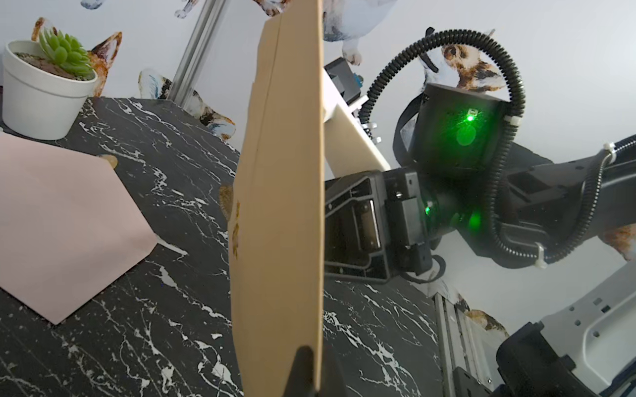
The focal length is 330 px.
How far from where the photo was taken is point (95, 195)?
14.22 inches

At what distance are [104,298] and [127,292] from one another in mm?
20

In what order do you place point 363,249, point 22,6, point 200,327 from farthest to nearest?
point 22,6 > point 200,327 > point 363,249

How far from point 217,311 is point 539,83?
2.058 ft

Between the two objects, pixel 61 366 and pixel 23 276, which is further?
pixel 23 276

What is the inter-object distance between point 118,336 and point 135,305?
3.3 cm

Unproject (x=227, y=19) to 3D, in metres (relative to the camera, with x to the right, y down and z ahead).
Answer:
(-0.200, -0.372, 0.710)

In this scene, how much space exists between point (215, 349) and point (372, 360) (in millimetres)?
211

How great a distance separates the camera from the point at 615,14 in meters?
0.53

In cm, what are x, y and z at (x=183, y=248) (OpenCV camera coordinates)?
(-16.2, 5.4, 40.4)

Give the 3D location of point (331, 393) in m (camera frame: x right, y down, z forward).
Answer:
(0.003, 0.040, 0.077)

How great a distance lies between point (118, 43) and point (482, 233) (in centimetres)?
62.9

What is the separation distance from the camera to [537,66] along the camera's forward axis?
57.6cm

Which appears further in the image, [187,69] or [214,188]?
[187,69]

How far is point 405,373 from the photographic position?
0.46 m

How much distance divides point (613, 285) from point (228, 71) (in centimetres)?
73.5

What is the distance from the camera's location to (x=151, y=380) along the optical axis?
274 mm

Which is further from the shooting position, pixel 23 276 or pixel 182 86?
pixel 182 86

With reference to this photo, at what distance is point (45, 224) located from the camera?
321 millimetres

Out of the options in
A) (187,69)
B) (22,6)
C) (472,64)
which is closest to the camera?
(22,6)

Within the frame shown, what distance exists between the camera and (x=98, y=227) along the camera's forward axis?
13.66 inches

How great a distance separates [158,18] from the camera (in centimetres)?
60.6

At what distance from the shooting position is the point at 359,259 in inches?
7.75
